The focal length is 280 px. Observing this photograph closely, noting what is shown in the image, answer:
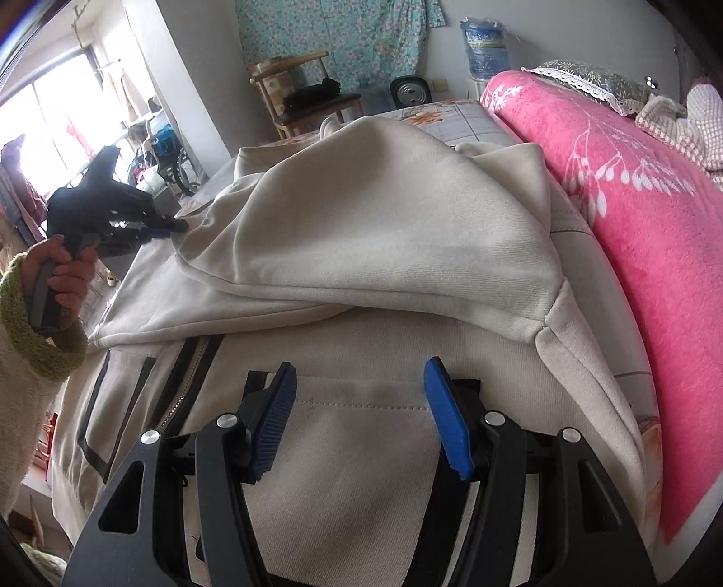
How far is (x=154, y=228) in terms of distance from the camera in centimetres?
26.5

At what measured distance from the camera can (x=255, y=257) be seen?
0.177m

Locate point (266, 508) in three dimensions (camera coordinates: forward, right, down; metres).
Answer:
(0.102, -0.045, 0.103)

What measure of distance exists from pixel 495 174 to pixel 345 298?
0.142 m

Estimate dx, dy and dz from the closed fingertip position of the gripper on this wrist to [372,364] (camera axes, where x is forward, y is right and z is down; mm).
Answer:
(6, 6, -4)

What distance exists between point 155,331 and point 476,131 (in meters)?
0.412

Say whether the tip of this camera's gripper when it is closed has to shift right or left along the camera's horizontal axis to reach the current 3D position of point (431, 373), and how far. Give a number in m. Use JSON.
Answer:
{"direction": "right", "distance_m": 0.028}

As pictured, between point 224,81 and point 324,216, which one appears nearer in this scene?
point 324,216

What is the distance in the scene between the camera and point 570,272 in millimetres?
117

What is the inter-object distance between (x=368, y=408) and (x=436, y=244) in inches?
3.34

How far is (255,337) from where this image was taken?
172 millimetres

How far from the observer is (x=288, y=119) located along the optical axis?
1.065 m

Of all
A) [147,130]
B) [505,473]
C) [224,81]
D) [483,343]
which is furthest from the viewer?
[147,130]

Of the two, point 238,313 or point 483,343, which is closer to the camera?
point 483,343

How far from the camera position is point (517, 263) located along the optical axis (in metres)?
0.106

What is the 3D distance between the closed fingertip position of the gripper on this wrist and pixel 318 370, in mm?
26

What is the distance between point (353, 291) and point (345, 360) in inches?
1.42

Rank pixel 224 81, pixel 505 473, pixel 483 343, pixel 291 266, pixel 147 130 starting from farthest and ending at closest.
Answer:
pixel 147 130
pixel 224 81
pixel 291 266
pixel 483 343
pixel 505 473

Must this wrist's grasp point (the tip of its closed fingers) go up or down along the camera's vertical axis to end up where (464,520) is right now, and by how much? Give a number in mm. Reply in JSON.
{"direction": "down", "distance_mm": 50}

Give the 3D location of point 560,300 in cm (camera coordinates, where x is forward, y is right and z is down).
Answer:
(9.2, 8.3, 0.1)

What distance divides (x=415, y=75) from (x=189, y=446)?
6.430 ft

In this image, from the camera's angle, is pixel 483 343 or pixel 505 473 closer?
pixel 505 473

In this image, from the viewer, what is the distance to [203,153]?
4.744 feet

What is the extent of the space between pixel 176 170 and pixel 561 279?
7.432 ft

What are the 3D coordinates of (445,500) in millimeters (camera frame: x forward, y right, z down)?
(85, 34, 80)

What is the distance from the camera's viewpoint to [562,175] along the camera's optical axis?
0.201m

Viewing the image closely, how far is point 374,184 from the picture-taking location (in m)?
0.172
